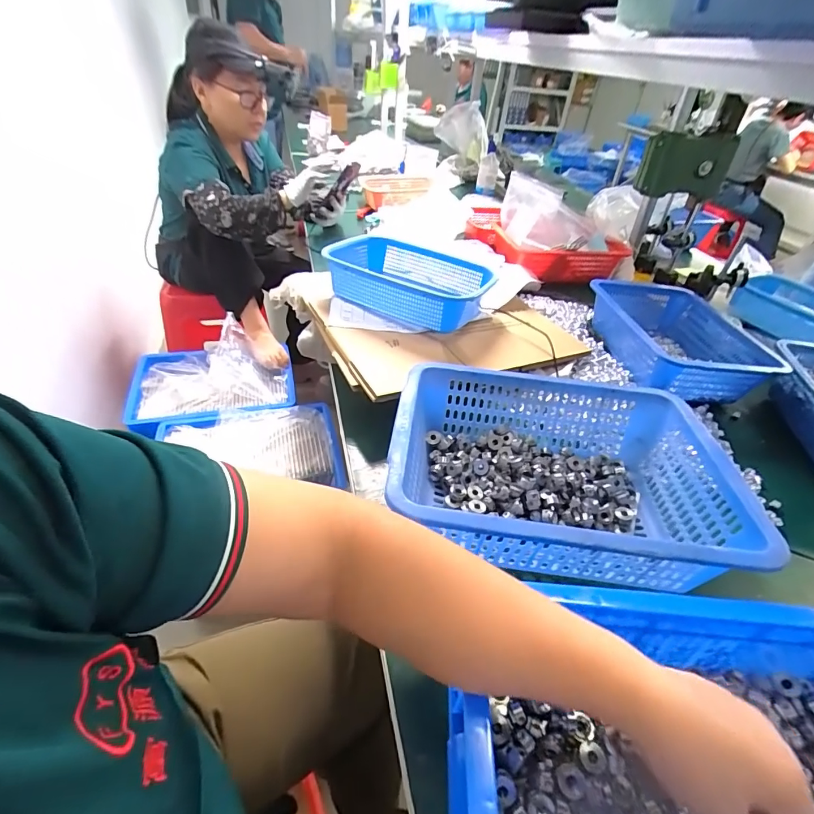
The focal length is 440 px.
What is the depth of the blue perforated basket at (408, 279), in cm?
80.2
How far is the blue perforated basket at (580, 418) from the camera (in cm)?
50.3
